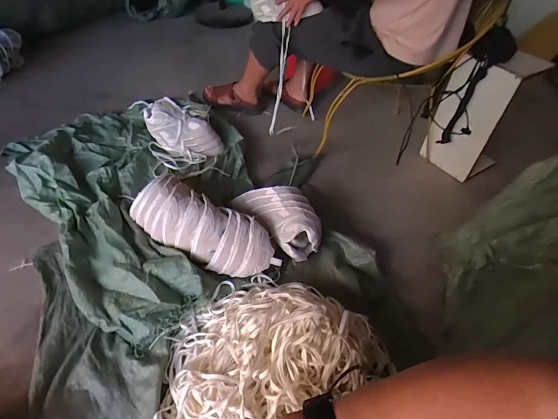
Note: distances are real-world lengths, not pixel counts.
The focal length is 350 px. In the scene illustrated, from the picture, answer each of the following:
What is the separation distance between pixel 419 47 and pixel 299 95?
63.5cm

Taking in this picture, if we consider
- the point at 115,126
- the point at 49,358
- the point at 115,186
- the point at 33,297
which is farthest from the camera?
the point at 115,126

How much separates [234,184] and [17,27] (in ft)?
5.012

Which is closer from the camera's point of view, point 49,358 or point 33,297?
point 49,358

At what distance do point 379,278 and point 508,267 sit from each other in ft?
1.307

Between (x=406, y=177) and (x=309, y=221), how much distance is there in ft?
2.868

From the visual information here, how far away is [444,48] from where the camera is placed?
1.104m

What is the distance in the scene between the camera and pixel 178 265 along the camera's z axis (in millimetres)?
856

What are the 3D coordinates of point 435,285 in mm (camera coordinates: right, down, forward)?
(415, 201, 931)

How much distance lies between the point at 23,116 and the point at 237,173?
1.099 m

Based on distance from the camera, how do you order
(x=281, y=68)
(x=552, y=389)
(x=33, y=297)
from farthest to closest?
(x=281, y=68), (x=33, y=297), (x=552, y=389)

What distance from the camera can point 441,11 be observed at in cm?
94.5

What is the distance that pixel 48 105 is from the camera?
64.86 inches

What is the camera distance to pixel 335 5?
1105 mm

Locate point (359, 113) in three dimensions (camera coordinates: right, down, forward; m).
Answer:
(0.362, -0.432, 1.581)

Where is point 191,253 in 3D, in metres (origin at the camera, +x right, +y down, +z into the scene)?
(-0.224, 0.114, 0.901)

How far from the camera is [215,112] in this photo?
1.459 metres

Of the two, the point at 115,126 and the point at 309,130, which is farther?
the point at 309,130

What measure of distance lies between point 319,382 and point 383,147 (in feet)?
3.959

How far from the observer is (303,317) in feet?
2.321

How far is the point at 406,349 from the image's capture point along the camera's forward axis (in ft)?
3.102

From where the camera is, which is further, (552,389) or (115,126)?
(115,126)

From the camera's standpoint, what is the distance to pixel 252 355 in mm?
700
